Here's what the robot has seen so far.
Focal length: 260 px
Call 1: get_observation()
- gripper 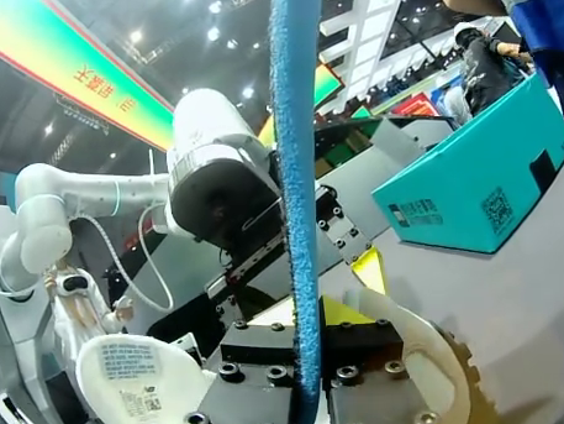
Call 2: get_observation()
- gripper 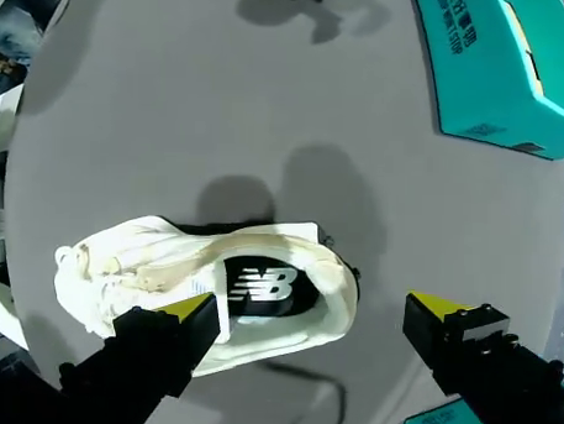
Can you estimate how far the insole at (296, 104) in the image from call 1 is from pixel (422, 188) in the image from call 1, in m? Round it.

Approx. 0.33 m

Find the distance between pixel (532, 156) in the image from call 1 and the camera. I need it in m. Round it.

Approx. 0.22 m

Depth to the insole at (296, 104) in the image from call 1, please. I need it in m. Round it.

Approx. 0.06 m

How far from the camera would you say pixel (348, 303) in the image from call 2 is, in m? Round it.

Approx. 0.14 m

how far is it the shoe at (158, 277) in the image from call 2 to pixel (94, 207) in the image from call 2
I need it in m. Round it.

Approx. 0.16 m

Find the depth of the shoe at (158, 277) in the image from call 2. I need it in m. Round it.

Approx. 0.15 m

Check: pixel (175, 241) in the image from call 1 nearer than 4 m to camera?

Yes

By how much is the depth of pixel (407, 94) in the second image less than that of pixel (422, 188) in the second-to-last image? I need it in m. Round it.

0.07 m

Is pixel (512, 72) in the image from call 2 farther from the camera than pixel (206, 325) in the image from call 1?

No

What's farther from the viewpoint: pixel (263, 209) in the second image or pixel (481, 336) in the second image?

Pixel (263, 209) in the second image

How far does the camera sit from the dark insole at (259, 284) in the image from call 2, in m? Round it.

Approx. 0.21 m

